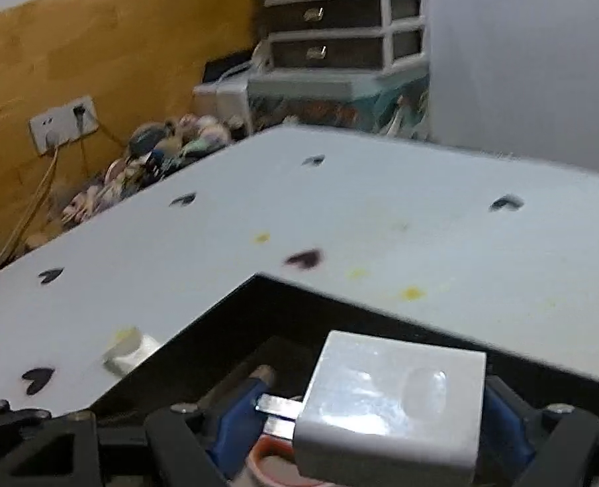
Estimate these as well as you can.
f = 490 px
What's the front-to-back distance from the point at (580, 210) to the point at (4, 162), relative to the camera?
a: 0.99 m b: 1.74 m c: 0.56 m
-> c: 0.56 m
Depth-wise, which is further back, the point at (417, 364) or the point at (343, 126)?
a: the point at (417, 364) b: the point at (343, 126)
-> b: the point at (343, 126)
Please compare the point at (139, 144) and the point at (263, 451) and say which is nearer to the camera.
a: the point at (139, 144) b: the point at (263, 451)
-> b: the point at (263, 451)
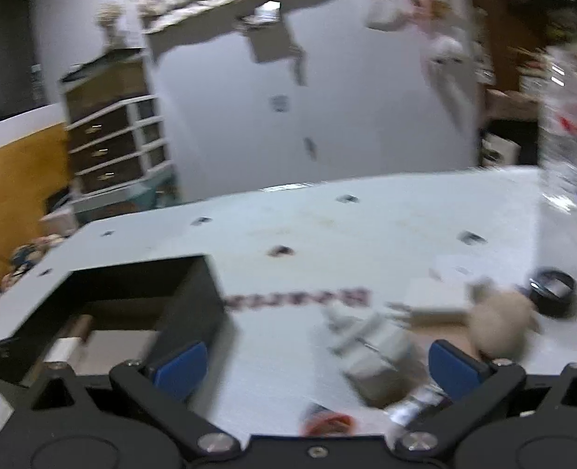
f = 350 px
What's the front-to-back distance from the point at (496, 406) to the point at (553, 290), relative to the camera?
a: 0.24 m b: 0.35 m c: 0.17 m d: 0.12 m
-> c: 0.17 m
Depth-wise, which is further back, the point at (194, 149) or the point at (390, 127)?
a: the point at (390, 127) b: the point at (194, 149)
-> b: the point at (194, 149)
